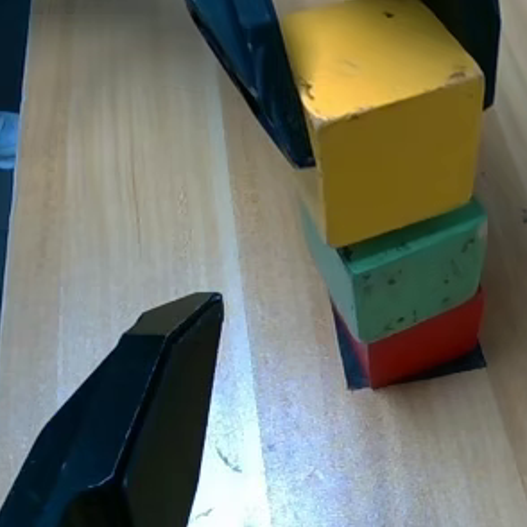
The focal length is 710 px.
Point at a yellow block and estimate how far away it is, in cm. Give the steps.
Pixel: (391, 88)
Edges: (310, 131), (483, 91)
Size in the image = sqrt((483 - 310)^2 + (131 - 91)^2) = 178 px
Real size: about 4.2 cm
Depth = focal length * real size / size in the image = 710 * 4.2 / 178 = 16.8 cm
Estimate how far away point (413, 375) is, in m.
0.249
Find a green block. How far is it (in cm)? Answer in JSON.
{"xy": [406, 276], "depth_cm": 19.3}
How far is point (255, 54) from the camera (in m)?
0.151
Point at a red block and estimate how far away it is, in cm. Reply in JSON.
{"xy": [441, 339], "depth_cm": 23.4}
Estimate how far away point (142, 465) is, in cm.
8.7
